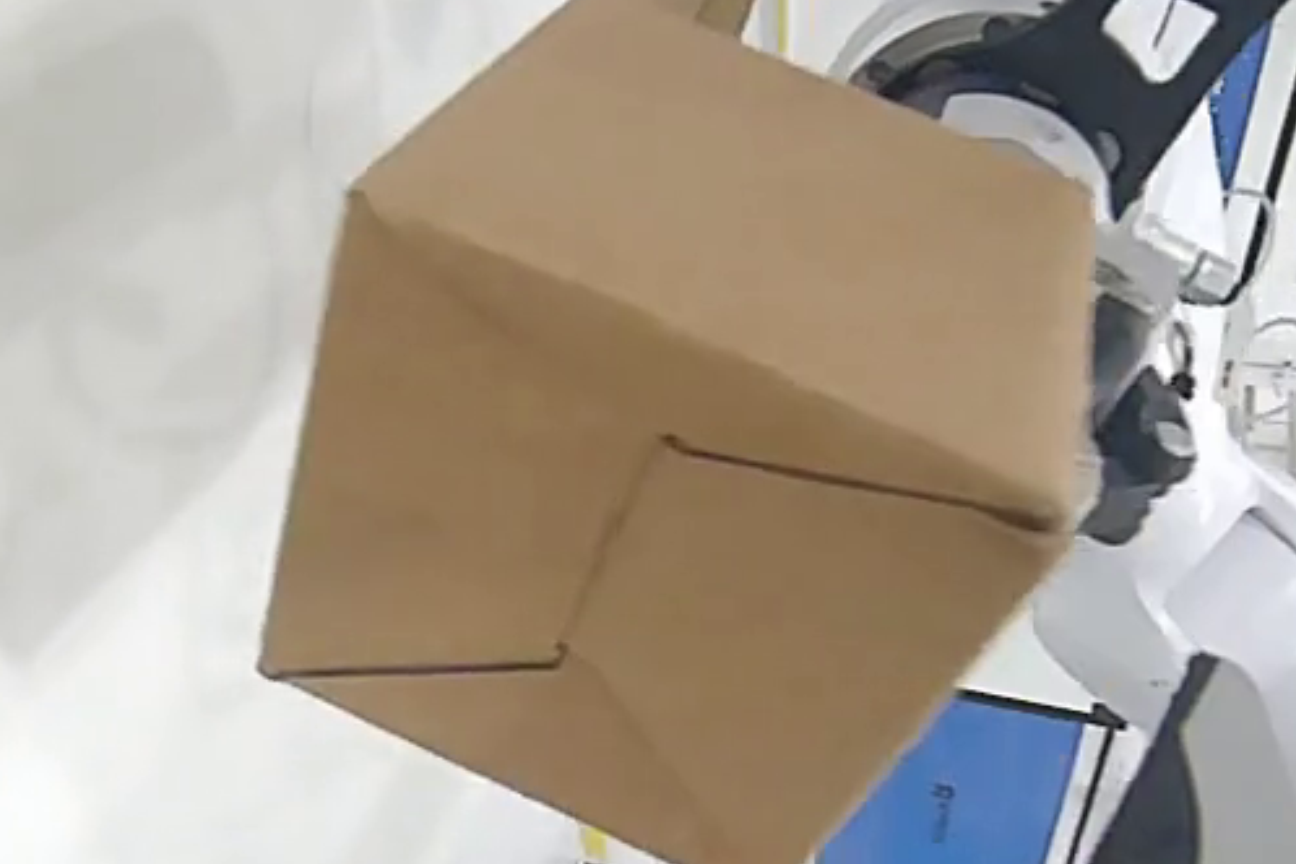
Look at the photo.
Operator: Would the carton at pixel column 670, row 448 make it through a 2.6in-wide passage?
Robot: no
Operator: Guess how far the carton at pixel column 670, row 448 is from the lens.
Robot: About 13.6cm from the camera.
